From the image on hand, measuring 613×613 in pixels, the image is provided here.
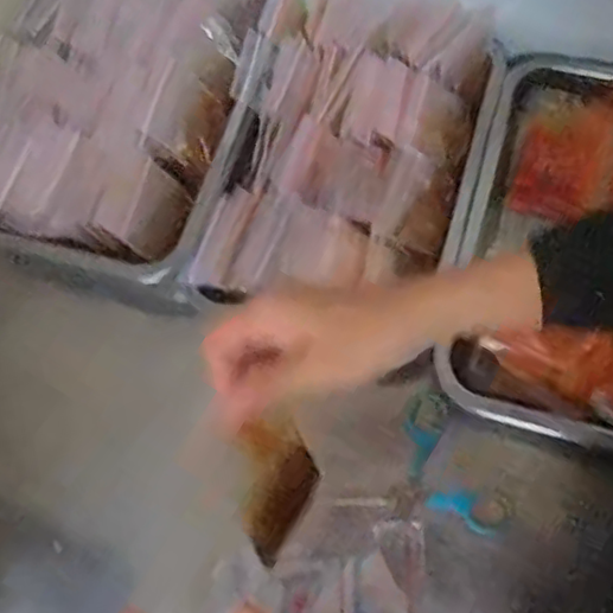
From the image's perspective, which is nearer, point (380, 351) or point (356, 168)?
point (380, 351)

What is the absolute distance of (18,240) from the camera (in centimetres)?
60.3

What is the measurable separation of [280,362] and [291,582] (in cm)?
25.2

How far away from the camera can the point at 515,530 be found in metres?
0.538

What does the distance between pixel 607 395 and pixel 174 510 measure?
42.2 centimetres

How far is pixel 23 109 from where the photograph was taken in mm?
584

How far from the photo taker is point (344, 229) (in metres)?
0.541

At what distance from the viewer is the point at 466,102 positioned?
59.4 centimetres

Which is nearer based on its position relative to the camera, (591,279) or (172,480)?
(591,279)

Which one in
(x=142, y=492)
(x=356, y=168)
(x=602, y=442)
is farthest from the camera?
(x=142, y=492)

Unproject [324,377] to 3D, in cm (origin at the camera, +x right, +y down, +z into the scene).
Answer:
(0.9, 3.4, 35.7)

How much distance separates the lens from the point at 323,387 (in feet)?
1.178

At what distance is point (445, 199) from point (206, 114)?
21.2cm

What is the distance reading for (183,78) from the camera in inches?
23.34

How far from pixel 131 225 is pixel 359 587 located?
12.42 inches

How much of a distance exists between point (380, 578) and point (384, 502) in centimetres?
5.3

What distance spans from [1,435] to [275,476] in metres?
0.362

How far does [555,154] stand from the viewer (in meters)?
0.577

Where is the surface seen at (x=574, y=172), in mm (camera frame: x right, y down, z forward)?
(222, -110, 573)

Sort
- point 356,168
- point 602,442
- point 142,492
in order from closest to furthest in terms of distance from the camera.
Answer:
point 602,442, point 356,168, point 142,492

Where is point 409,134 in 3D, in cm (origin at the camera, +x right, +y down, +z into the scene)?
(8.4, -13.9, 57.0)

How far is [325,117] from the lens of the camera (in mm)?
574

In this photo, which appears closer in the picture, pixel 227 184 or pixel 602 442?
pixel 602 442
